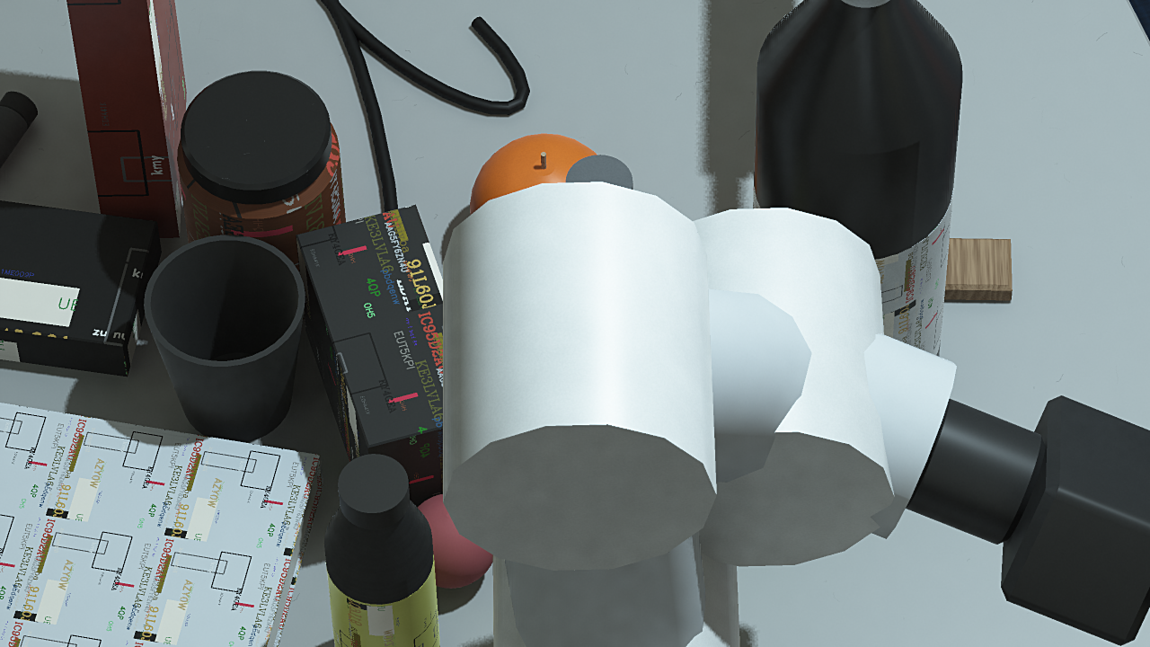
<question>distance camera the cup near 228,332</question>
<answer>Around 2.25 m.</answer>
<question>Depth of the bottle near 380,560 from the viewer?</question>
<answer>I'd estimate 2.06 m.</answer>
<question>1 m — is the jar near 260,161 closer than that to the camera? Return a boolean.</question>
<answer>False</answer>
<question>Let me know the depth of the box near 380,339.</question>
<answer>Looks like 2.17 m.</answer>
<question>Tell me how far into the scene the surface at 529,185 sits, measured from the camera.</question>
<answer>The depth is 2.24 m.</answer>
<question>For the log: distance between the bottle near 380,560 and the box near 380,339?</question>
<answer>Approximately 0.15 m.</answer>
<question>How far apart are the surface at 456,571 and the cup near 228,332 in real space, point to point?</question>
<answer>Roughly 0.18 m.</answer>
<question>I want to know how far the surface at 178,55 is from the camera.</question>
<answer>The camera is 2.31 m from the surface at 178,55.</answer>
